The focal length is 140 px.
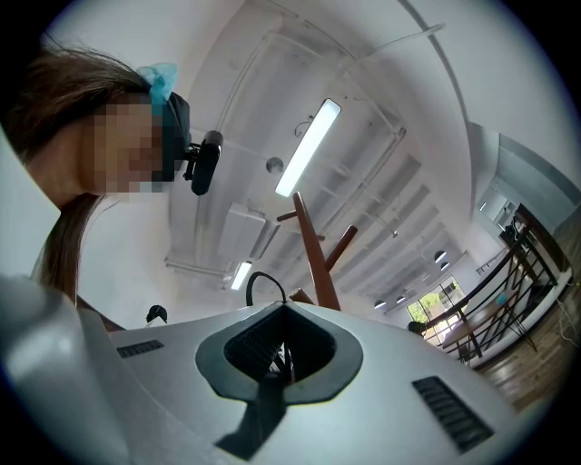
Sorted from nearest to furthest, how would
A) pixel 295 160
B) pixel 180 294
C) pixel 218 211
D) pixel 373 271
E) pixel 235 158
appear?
pixel 295 160
pixel 235 158
pixel 218 211
pixel 180 294
pixel 373 271

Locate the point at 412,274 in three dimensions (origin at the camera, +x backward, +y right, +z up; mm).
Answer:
(-4716, 5431, -1851)

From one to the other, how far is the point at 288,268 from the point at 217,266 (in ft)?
5.83

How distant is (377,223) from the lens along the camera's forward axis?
10.262 feet

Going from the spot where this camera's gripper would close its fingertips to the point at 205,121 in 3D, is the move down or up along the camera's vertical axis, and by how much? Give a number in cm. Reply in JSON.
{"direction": "up", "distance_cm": 128.7}

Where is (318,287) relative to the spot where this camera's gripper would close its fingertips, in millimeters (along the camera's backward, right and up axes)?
(-98, 52, -33)

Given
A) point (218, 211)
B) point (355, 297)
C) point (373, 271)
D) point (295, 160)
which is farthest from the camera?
point (355, 297)

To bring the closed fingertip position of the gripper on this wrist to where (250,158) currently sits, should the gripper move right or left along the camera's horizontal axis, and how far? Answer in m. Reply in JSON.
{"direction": "left", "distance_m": 0.519}

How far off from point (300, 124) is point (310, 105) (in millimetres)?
286

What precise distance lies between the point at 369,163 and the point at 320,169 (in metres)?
0.91

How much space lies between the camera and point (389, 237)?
346.5cm

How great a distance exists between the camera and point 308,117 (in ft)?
4.76

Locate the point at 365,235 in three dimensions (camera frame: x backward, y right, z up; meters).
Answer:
(-3.385, 2.021, -0.075)

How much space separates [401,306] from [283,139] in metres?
7.47

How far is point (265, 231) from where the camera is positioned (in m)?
1.94

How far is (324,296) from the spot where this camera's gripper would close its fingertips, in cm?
11.1

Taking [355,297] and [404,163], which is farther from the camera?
[355,297]

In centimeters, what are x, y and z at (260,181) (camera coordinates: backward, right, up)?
(-190.3, -43.0, 75.3)

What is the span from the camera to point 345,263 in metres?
4.09

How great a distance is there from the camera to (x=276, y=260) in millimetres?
3338

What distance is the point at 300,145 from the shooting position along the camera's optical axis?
1269 millimetres

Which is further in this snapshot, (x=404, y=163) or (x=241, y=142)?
(x=404, y=163)

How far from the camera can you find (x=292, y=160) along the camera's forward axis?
4.461ft

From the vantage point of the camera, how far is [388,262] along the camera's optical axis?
4372 millimetres

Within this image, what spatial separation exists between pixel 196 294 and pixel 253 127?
4.12 metres

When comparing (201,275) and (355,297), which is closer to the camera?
(201,275)

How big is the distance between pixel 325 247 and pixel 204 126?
132.40 inches
